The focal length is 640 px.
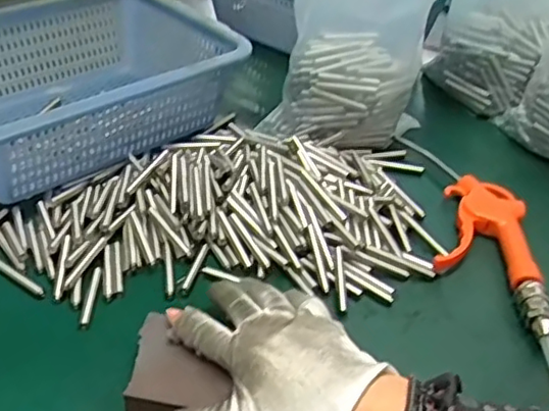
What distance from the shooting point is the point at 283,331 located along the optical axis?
0.390 metres

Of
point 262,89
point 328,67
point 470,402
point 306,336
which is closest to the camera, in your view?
point 470,402

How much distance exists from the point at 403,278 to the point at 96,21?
1.566 ft

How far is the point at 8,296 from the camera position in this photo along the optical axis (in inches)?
18.93

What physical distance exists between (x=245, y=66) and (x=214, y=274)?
45.5 centimetres

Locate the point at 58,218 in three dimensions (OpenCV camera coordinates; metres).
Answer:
(-0.183, 0.011, 0.539)

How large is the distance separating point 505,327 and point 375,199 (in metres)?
0.152

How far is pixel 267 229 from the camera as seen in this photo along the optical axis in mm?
534

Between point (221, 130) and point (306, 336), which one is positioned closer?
point (306, 336)

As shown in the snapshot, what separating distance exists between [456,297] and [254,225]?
6.73 inches

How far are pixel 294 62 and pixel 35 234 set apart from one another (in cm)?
30.3

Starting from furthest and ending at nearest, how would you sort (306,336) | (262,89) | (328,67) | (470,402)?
1. (262,89)
2. (328,67)
3. (306,336)
4. (470,402)

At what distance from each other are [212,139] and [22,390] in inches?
12.94

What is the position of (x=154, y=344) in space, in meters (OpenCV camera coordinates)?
(-0.079, 0.091, 0.418)

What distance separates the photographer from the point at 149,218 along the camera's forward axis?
21.28 inches

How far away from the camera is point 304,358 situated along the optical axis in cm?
36.9

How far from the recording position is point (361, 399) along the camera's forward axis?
353 millimetres

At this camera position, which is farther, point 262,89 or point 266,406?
point 262,89

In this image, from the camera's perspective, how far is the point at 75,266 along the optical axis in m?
0.493

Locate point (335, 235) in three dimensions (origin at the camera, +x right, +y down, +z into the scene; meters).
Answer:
(0.050, 0.025, 0.534)

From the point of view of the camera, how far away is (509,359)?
0.476 meters

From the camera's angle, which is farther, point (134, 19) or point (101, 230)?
point (134, 19)

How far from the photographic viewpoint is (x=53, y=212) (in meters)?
0.546
